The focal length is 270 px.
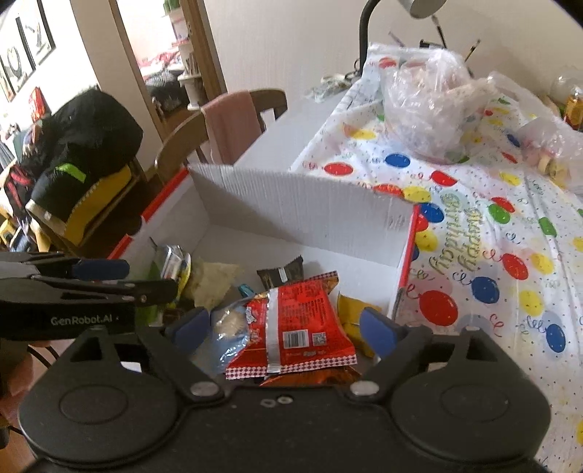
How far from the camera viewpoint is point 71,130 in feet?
3.811

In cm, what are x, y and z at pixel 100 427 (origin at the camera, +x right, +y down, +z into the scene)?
(-3.7, 3.6, 3.6)

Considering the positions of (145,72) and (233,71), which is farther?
(145,72)

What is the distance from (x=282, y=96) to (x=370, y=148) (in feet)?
1.345

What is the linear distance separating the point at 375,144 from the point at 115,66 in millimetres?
1869

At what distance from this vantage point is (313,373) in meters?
0.183

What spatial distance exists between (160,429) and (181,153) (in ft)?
2.221

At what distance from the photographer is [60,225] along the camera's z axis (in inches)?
47.19

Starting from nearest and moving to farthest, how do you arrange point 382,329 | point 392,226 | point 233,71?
point 382,329, point 392,226, point 233,71

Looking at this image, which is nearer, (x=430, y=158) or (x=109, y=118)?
(x=430, y=158)

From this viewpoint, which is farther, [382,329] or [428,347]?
[382,329]

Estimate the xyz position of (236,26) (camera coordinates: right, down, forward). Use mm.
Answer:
(-193, -861, 788)

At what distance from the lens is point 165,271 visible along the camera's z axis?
27.5 centimetres

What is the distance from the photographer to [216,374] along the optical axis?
0.250m

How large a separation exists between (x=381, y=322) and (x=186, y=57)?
3.203 m

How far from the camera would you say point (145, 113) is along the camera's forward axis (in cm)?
169.3

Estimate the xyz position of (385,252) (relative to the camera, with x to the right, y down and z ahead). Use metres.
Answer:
(0.115, 0.006, 0.299)

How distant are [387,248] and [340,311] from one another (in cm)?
9.2

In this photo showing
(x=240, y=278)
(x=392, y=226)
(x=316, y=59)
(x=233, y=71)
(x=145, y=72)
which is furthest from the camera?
(x=145, y=72)

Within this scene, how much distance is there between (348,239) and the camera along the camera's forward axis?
0.311 metres

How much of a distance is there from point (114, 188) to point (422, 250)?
1.830 metres

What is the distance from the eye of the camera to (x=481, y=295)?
26.6 centimetres

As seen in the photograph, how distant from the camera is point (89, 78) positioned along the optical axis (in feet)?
3.900
